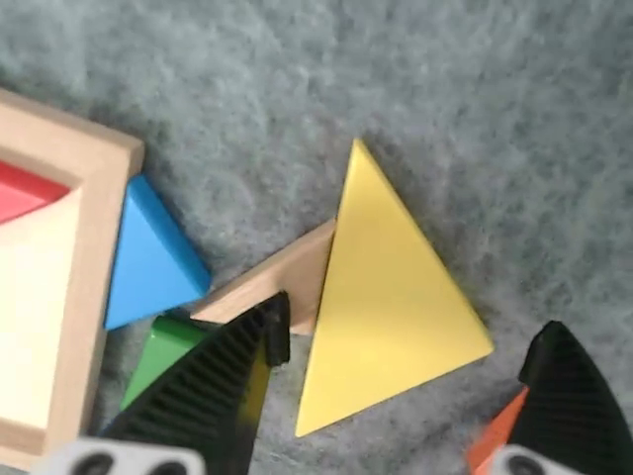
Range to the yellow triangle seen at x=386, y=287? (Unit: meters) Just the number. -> 0.112
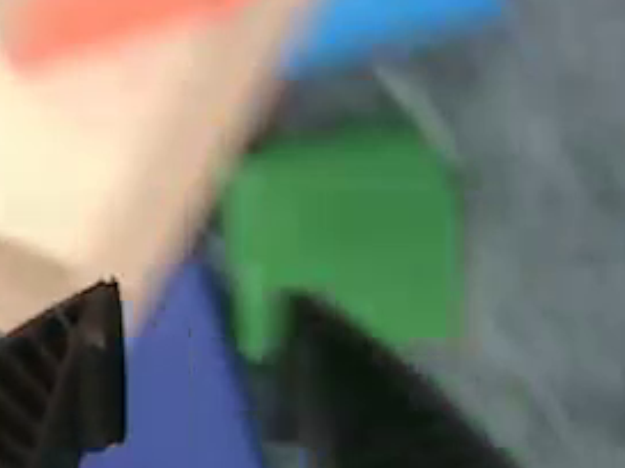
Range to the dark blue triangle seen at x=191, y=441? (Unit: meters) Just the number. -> 0.174
